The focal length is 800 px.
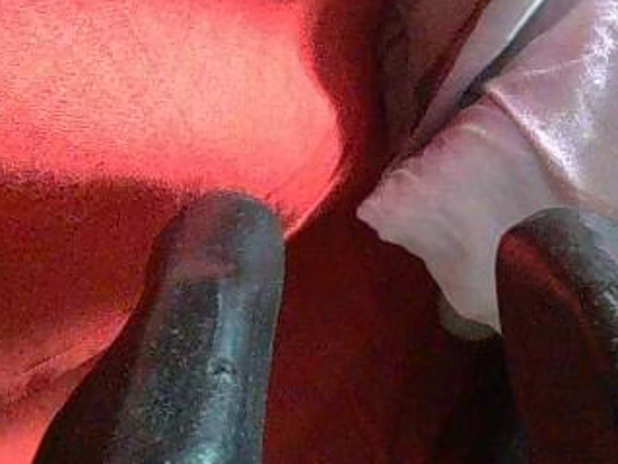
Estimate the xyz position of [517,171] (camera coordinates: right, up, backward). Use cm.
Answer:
(5.7, 1.6, -21.0)

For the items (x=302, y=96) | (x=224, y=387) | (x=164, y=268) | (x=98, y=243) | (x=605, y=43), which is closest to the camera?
(x=224, y=387)

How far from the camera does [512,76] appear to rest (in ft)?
0.674

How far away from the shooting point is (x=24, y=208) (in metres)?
0.102

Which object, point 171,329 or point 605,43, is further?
point 605,43

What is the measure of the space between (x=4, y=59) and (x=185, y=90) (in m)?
0.035

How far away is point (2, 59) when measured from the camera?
0.088m

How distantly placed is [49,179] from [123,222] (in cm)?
2.4

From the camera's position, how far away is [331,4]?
17.2 cm

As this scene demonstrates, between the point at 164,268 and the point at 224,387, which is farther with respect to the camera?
the point at 164,268

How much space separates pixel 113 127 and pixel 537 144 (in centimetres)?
13.1

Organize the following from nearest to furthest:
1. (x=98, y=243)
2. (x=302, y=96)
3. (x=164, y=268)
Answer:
1. (x=164, y=268)
2. (x=98, y=243)
3. (x=302, y=96)

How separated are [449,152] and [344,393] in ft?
0.728

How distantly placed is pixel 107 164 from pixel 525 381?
6.3 cm

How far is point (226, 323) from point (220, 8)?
0.066 m

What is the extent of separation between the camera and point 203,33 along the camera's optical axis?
12.0 centimetres

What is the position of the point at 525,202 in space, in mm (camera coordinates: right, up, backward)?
(60, 8, -214)

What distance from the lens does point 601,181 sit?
210 millimetres

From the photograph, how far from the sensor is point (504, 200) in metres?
0.214

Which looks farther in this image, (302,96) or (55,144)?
(302,96)

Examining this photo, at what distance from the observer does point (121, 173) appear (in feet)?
0.370

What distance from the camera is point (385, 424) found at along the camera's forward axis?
457 millimetres

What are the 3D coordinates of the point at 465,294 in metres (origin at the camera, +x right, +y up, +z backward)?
(0.049, -0.019, -0.243)
